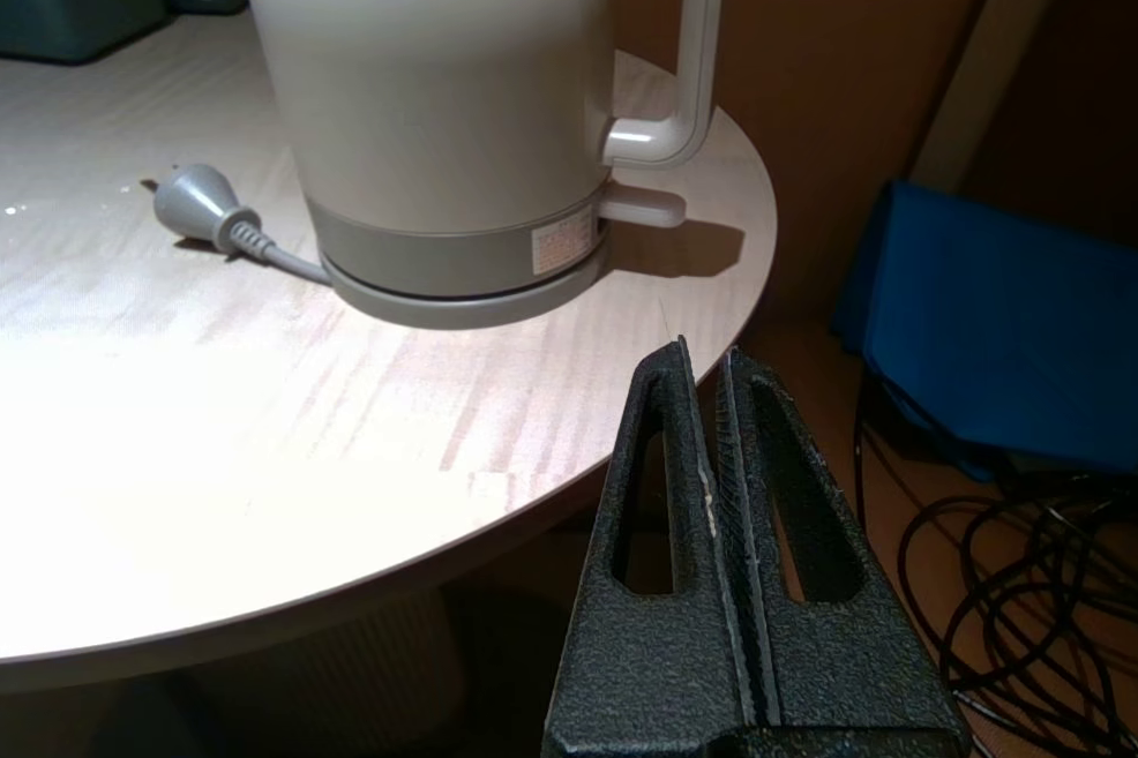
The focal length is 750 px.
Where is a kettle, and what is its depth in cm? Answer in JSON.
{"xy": [443, 76], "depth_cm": 25.4}
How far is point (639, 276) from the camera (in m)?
0.361
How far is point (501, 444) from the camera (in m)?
0.280
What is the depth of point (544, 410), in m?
0.292
